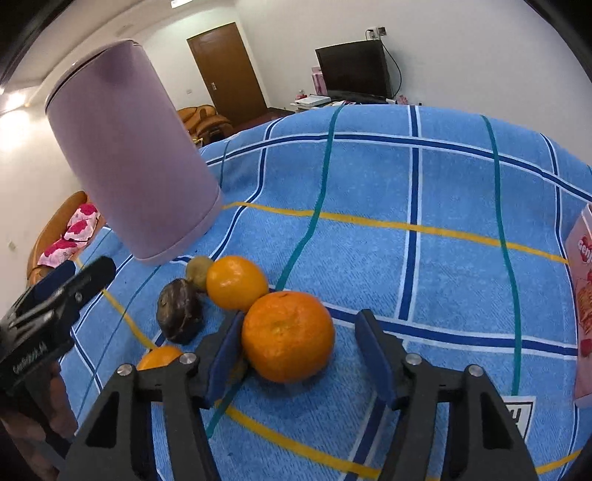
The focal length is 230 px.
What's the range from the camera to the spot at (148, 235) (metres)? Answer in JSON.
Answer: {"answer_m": 0.19}
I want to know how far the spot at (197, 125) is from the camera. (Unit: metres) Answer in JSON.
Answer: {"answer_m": 2.70}
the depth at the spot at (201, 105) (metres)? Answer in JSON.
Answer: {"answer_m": 3.07}
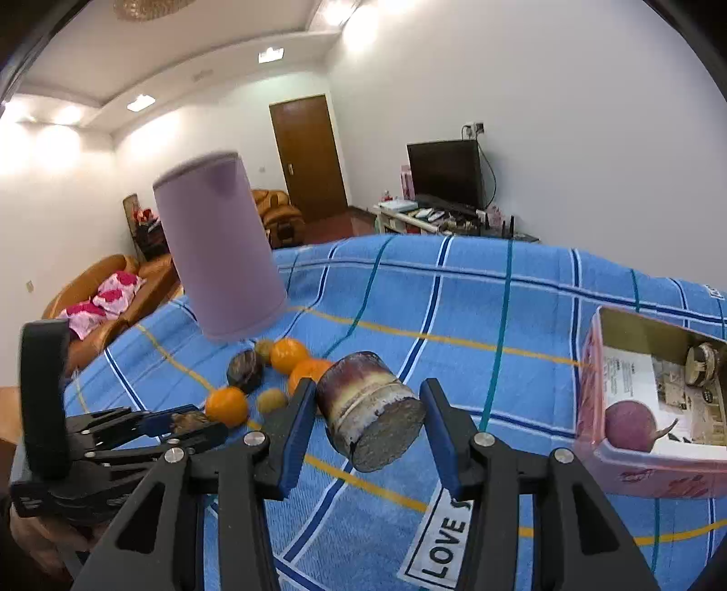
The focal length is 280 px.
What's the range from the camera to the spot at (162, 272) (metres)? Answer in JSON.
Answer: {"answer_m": 2.31}
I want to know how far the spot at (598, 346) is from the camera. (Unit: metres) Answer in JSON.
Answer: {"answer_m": 0.16}
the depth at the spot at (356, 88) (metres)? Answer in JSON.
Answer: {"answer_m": 2.55}
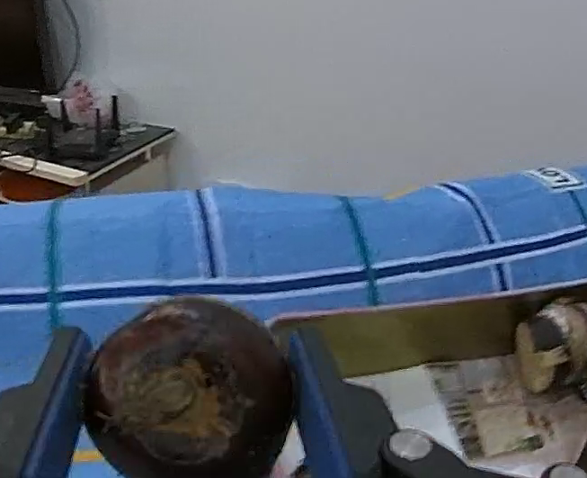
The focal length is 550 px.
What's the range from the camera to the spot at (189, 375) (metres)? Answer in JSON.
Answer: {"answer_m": 0.10}
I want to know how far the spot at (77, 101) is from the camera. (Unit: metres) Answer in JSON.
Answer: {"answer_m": 1.45}
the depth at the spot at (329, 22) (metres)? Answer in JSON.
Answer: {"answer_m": 1.22}
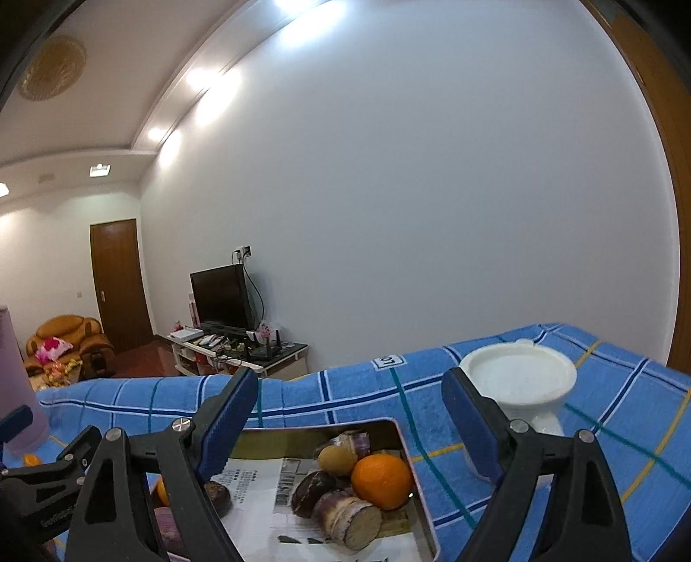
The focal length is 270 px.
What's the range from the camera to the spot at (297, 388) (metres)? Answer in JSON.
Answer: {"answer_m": 0.28}
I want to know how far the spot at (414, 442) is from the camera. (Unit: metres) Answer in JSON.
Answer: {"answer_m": 0.23}
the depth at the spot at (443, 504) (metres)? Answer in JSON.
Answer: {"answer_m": 0.15}
